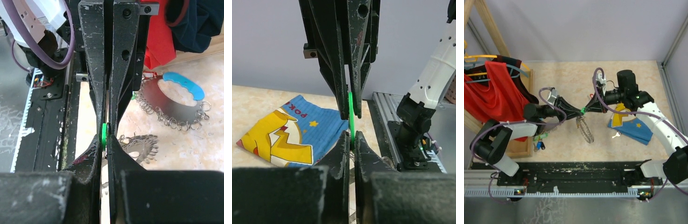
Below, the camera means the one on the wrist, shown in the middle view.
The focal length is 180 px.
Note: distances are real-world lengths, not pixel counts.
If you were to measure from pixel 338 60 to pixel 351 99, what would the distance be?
30mm

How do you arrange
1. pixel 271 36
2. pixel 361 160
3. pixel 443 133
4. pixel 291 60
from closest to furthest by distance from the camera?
pixel 361 160, pixel 443 133, pixel 271 36, pixel 291 60

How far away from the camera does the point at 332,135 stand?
0.48m

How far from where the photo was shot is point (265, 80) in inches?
29.27

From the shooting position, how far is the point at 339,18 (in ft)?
0.47

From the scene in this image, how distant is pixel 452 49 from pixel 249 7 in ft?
2.04

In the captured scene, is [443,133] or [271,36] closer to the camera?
[443,133]

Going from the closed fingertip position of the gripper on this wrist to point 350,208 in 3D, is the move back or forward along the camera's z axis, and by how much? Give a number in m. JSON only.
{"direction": "back", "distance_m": 0.042}

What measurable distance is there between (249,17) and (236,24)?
0.183 feet

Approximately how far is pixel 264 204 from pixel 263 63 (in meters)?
0.76

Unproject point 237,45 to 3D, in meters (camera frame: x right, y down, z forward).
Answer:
(-0.386, -0.240, 0.669)

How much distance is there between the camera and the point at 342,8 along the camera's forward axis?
0.14 metres

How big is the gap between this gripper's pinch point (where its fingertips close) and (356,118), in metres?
0.47

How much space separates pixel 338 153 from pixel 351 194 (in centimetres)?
2.4

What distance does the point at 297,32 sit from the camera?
649 millimetres

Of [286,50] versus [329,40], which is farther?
[286,50]

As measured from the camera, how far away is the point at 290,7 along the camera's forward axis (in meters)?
0.61

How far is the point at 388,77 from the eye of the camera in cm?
76.1

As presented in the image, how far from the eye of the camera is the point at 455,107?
2.558ft

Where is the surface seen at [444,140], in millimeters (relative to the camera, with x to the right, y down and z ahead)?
(331, 94, 579)

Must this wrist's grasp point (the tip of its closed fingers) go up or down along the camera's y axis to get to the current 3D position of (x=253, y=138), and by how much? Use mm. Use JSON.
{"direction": "down", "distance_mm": 44}

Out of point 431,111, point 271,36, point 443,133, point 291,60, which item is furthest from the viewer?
point 291,60

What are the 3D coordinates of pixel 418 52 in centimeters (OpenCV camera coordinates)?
(29.3, -23.5, 70.3)

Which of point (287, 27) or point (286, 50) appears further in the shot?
point (286, 50)

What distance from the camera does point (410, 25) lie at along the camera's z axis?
64.6 cm

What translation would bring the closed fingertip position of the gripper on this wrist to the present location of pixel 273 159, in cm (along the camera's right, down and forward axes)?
(-16.3, 8.6, 25.7)

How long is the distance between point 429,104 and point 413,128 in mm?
71
